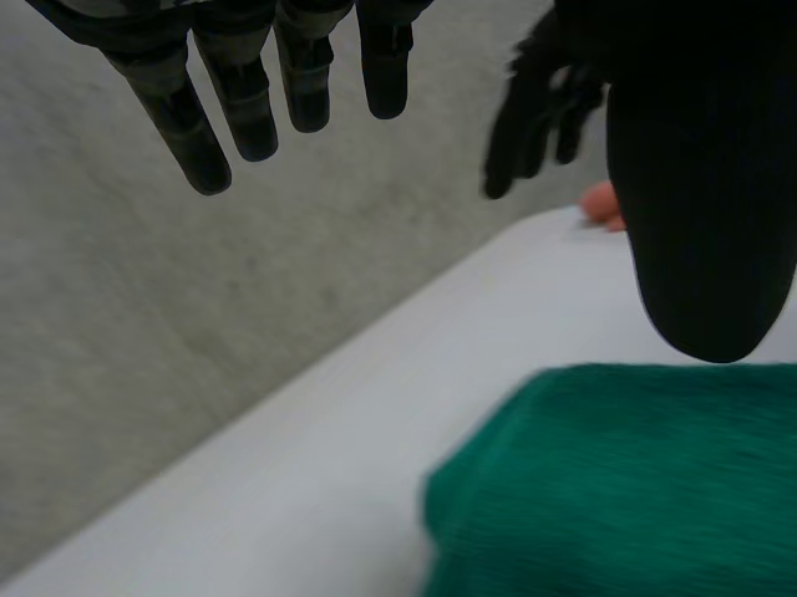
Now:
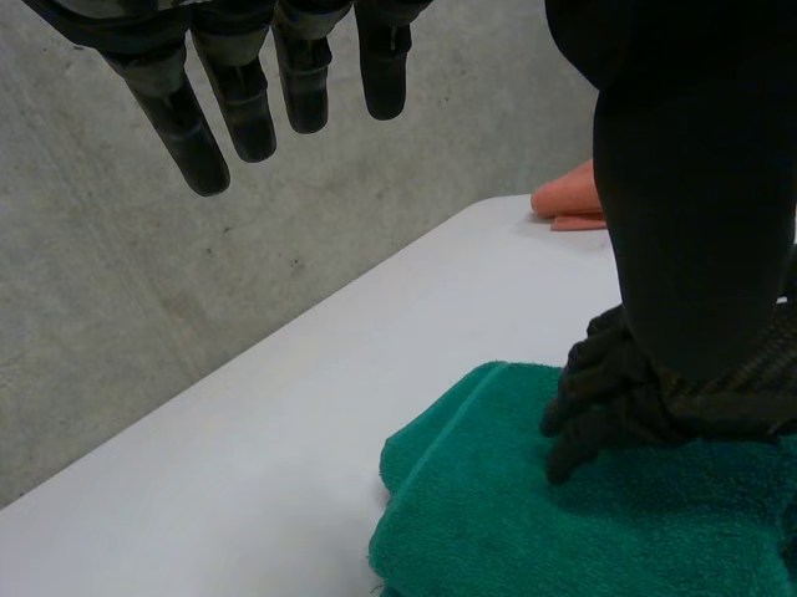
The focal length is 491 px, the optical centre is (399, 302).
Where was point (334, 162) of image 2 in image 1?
[362, 186]
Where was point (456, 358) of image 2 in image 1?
[508, 374]
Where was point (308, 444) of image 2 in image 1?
[335, 486]
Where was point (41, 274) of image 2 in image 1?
[57, 315]
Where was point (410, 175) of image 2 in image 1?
[444, 197]
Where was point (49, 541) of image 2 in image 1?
out of view
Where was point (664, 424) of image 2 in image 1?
moved
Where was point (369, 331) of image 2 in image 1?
[407, 357]
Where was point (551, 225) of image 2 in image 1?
[605, 228]
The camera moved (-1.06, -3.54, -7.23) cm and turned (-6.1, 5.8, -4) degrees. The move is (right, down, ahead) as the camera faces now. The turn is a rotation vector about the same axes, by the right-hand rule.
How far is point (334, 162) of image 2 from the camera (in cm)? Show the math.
Match in image 1: (362, 186)
Lens distortion: small
Without the rotation = (362, 186) rotated by (6.1, -5.8, 4) degrees = (320, 123)
Shift in y = 123 - 162 = -39 px
Pixels from centre = 123 - 302 = -179 px
Depth = (focal length · move down - pixels from centre · move ahead) / shift = (491 · (-3.54) - (-179) · (-7.23)) / (-39) = (-1738.14 - 1294.17) / (-39) = -3032.31 / (-39) = 77.8 cm
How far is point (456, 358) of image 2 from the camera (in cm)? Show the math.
Match in image 1: (508, 374)
Lens distortion: small
Without the rotation = (508, 374) rotated by (6.1, -5.8, 4) degrees = (453, 326)
Shift in y = 326 - 358 = -32 px
Pixels from centre = 326 - 302 = 24 px
Depth = (focal length · move down - pixels from centre · move ahead) / shift = (491 · (-3.54) - 24 · (-7.23)) / (-32) = (-1738.14 - (-173.52)) / (-32) = -1564.62 / (-32) = 48.9 cm
